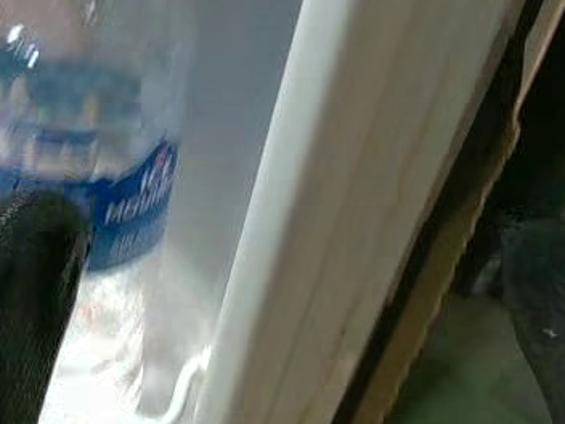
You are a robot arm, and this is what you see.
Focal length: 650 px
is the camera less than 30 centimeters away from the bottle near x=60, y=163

yes

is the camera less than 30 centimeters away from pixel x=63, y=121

yes

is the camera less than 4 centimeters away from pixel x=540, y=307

no

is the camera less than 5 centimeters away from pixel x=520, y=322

no

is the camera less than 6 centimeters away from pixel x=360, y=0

no

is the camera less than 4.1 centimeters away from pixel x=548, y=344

no

